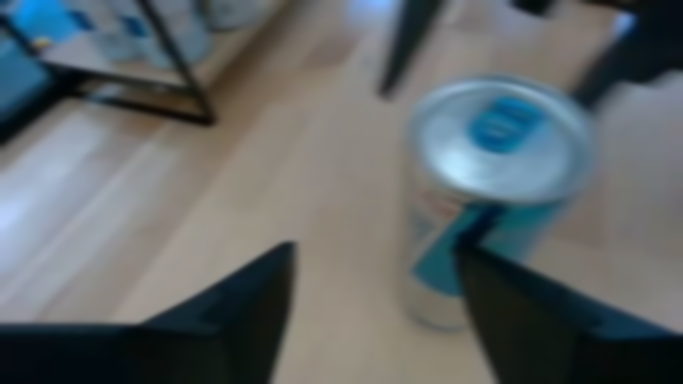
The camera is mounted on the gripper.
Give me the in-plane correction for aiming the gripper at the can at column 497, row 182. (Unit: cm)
3.1 right; 2.7 up

